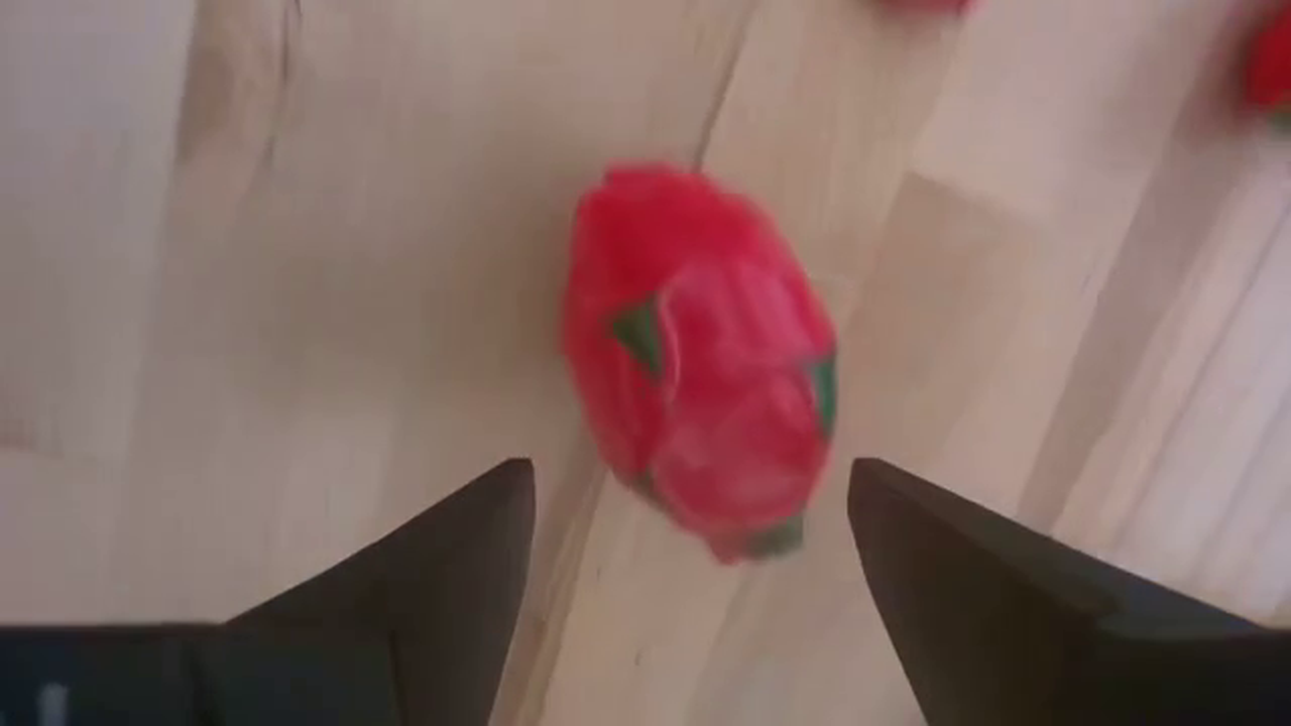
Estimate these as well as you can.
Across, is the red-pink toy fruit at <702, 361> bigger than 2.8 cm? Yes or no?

Yes.

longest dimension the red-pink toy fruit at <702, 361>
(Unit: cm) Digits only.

6.2

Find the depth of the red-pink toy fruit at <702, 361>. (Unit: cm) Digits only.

9.9

